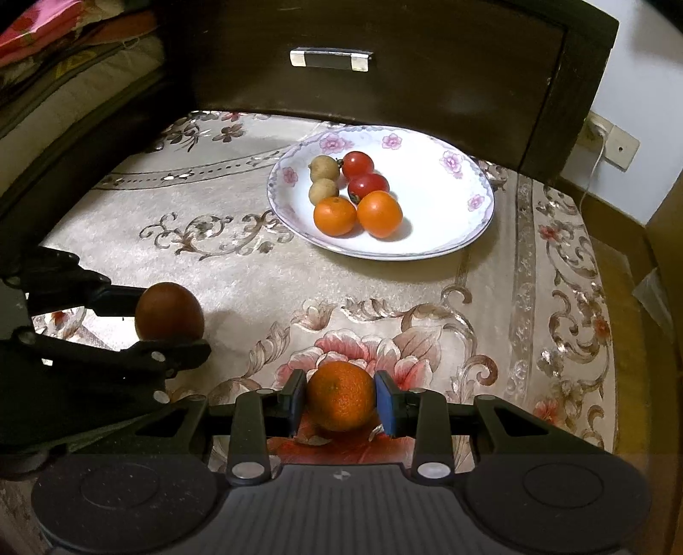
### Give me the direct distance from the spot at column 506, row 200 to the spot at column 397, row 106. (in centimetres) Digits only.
15.4

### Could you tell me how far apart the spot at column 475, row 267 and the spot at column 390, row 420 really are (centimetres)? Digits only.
16.7

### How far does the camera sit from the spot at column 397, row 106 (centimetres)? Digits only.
29.5

